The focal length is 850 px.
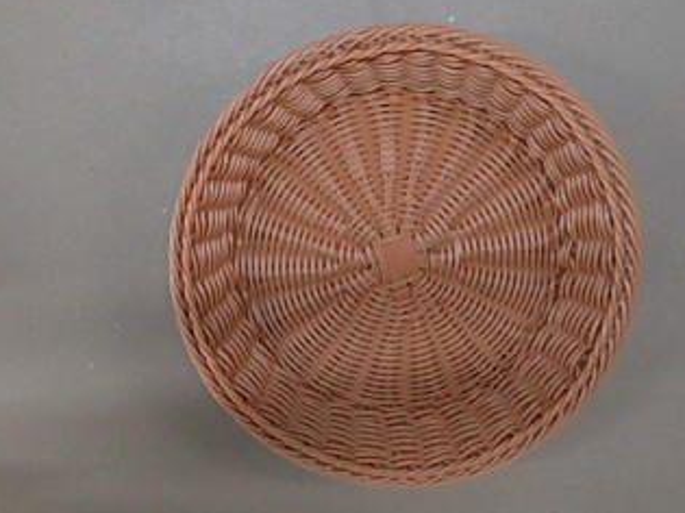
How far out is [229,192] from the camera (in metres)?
0.544

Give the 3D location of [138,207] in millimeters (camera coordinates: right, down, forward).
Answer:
(-141, -33, 578)

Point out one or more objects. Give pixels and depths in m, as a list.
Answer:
- basket (403,253): 0.570 m

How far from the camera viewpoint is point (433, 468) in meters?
0.554

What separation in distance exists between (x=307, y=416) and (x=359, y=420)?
3.7 centimetres

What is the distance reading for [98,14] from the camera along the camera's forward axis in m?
0.558

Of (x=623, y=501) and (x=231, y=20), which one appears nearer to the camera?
(x=231, y=20)

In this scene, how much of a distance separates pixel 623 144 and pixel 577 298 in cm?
10.9

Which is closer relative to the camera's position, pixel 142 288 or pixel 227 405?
pixel 227 405

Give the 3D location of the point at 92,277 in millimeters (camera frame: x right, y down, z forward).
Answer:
(-176, 15, 586)

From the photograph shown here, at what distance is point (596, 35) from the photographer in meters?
0.561

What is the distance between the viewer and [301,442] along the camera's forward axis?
1.808ft

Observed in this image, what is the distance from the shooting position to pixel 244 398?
0.548 meters

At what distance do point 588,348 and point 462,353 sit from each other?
0.085 meters

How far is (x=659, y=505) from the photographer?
613 millimetres

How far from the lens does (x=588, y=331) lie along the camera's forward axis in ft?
1.787

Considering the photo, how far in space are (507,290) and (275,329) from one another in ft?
0.525
